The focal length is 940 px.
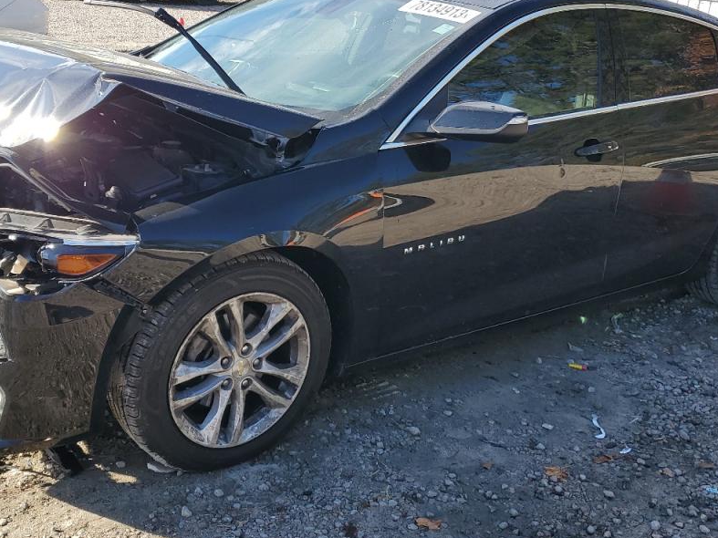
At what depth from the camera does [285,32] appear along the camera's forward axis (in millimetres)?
4428

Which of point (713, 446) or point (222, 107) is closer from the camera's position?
point (222, 107)

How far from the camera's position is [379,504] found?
348cm

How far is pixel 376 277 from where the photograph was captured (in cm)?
373

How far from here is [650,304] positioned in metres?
5.66

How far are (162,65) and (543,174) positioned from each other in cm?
185

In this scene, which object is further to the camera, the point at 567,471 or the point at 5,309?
the point at 567,471

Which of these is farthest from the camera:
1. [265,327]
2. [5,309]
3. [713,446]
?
[713,446]

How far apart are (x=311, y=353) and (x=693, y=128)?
248 centimetres

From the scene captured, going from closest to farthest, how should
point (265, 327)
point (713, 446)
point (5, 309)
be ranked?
point (5, 309), point (265, 327), point (713, 446)

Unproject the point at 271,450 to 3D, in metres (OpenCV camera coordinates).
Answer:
(-0.35, 0.71, 3.70)

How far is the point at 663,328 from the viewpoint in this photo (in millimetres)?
5344

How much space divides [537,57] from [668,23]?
1037mm

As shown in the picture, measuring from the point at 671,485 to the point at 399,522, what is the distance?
1181 mm

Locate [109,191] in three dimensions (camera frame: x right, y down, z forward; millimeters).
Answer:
(-844, -264, 3144)

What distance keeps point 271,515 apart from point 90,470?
0.71 m

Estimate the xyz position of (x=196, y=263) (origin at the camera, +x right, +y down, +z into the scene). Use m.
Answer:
(-0.55, -0.02, 3.17)

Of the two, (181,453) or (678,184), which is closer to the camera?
(181,453)

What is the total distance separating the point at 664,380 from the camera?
186 inches

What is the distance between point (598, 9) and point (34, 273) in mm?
2948

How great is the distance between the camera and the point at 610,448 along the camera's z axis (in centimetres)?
407

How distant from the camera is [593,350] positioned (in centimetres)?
498

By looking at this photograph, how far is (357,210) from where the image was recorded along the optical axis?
358 centimetres
